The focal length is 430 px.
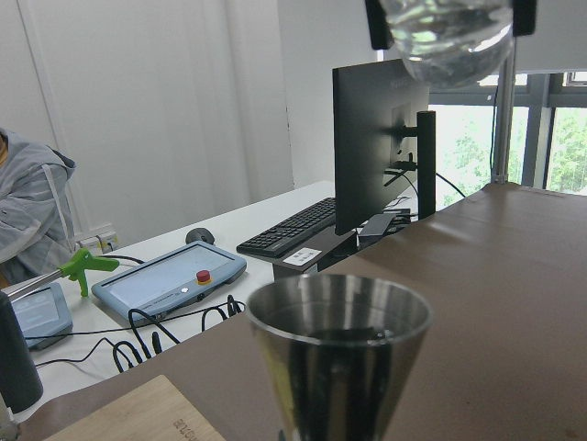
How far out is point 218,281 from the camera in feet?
3.064

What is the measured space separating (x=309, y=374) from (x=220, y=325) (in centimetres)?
58.1

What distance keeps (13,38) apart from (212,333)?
6.754ft

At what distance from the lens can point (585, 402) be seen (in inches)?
17.73

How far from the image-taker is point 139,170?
2.489m

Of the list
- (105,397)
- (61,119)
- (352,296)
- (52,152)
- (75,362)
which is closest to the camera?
(352,296)

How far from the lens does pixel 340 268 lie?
783 mm

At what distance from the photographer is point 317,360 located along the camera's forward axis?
8.9cm

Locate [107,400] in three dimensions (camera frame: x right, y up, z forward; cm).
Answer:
(-22.5, -21.4, 51.5)

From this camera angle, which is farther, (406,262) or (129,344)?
(406,262)

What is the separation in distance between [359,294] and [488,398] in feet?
1.415

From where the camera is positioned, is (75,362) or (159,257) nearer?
(75,362)

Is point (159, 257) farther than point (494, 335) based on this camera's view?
Yes

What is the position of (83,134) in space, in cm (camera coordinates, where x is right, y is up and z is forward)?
(-110.9, 46.6, 224.9)

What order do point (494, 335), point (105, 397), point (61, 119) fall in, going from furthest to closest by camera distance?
point (61, 119)
point (494, 335)
point (105, 397)

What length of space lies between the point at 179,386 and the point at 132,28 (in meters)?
2.293

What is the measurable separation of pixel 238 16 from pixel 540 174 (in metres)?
1.848

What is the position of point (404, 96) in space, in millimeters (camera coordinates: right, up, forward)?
(256, 291, 985)

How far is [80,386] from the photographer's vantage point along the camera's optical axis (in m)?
0.699

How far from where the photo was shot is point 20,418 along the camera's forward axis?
62.7 cm

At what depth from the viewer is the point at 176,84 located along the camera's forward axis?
2.535 metres

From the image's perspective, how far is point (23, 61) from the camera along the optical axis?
6.595ft

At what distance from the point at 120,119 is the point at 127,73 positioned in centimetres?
25.7
